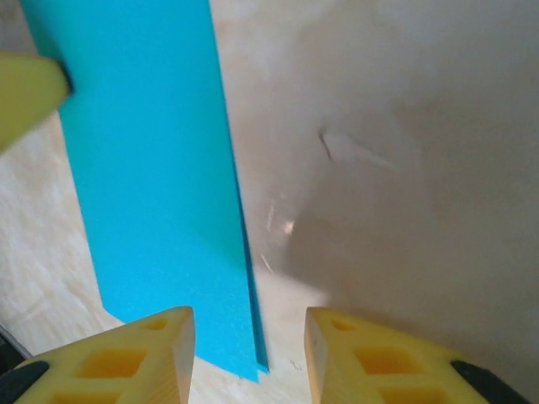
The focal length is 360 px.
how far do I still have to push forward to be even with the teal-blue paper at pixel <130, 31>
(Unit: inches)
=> 2.0 in forward.
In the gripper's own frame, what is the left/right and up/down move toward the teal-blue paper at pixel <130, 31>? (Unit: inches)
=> 1.5 in left and 2.7 in up.
